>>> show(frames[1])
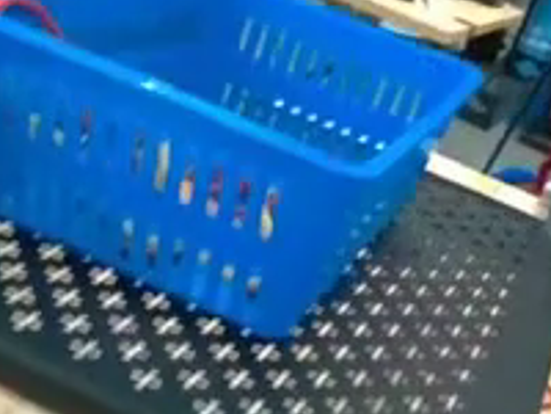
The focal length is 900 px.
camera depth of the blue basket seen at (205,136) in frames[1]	206 mm
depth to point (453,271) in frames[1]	305 mm
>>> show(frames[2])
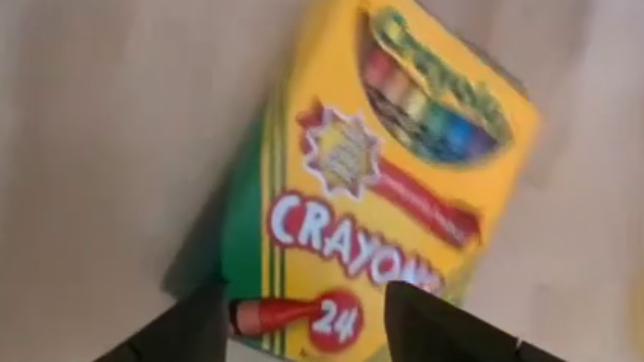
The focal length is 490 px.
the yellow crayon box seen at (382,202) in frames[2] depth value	127 mm
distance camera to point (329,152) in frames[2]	121 mm
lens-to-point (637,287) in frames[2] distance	215 mm
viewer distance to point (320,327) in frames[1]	247 mm
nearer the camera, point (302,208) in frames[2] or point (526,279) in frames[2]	point (302,208) in frames[2]
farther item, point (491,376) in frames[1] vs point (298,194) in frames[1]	point (491,376) in frames[1]
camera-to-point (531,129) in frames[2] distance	153 mm
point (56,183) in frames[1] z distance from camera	233 mm
